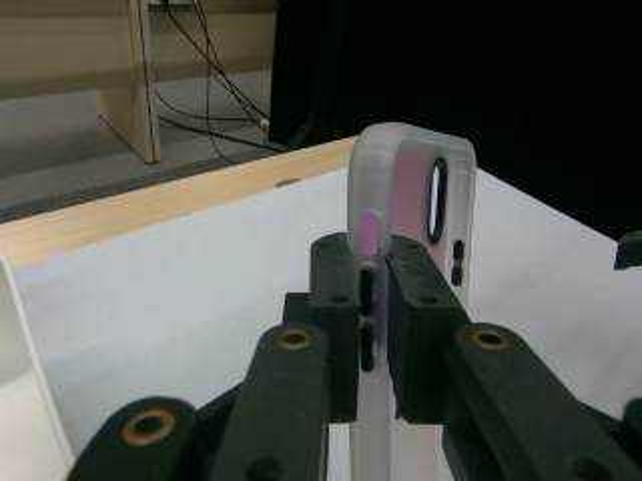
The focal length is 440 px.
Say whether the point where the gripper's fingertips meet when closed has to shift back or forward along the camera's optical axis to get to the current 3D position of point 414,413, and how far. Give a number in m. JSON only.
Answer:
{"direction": "back", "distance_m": 0.032}

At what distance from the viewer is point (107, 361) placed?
0.297m

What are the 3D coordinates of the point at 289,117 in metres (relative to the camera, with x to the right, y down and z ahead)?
(-0.112, -0.449, 1.585)

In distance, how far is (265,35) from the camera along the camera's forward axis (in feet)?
5.710

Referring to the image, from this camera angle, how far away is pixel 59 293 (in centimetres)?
34.0

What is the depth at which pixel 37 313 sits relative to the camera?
0.321 m

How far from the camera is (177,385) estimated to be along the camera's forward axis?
29.1 cm

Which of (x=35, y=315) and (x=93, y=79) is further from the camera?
(x=93, y=79)

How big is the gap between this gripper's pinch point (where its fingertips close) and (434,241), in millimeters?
33

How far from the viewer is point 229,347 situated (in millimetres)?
323

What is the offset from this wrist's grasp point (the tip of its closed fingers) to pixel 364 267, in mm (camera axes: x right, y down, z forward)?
(-1, -1, -7)

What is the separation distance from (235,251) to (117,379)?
15.7cm

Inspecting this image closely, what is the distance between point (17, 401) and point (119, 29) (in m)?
1.474

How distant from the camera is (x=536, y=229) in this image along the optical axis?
19.85 inches

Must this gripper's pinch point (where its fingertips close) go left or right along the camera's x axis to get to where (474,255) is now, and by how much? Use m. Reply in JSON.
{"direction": "right", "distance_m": 0.149}

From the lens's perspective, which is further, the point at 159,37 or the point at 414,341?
the point at 159,37

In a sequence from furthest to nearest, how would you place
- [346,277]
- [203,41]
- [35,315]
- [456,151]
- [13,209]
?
[203,41] → [13,209] → [35,315] → [456,151] → [346,277]

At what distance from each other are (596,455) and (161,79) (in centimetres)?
178.0

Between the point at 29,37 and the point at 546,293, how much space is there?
5.054ft

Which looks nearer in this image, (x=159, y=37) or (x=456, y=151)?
(x=456, y=151)

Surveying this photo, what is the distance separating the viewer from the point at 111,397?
27.7 centimetres

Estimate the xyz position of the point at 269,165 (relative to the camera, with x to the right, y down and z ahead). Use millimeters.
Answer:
(-68, -101, 588)

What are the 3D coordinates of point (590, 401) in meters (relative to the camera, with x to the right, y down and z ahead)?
(0.206, 0.123, 0.326)

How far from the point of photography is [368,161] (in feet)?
0.348

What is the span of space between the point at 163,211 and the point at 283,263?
6.47 inches

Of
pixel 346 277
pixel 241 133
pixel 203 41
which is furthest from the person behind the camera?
pixel 241 133
